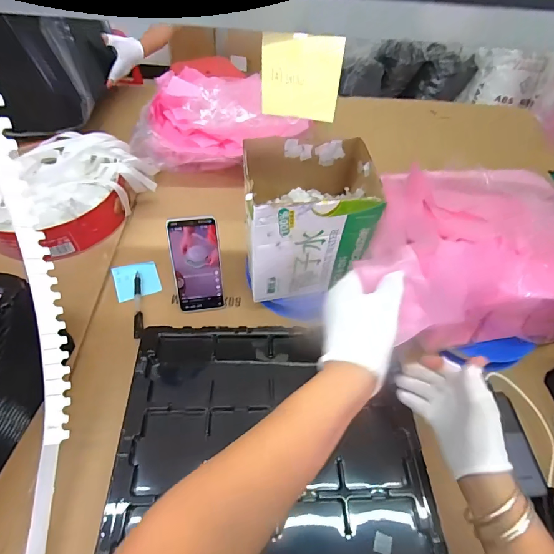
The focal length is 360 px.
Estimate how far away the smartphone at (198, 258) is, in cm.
60.0
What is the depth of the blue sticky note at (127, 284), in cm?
66.6
